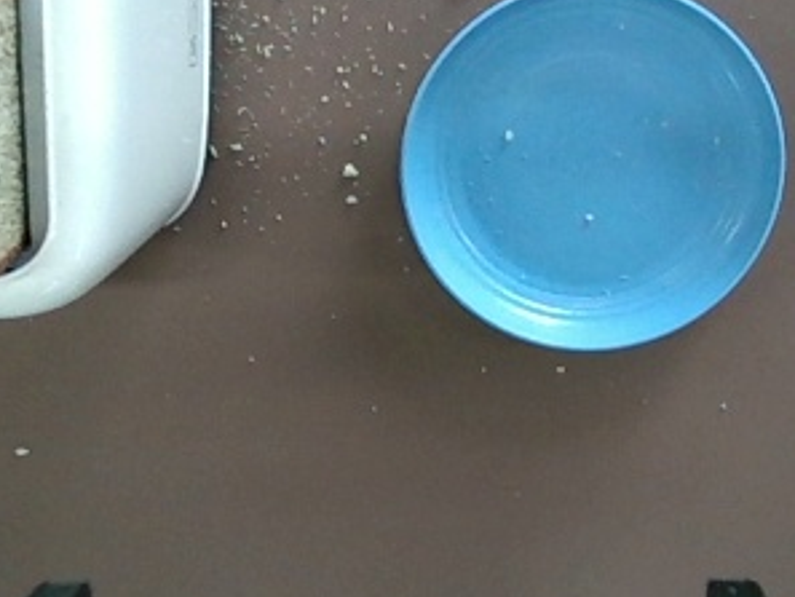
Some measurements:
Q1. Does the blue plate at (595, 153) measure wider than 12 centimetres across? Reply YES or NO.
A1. YES

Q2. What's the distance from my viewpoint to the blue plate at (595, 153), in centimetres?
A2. About 55.3 centimetres

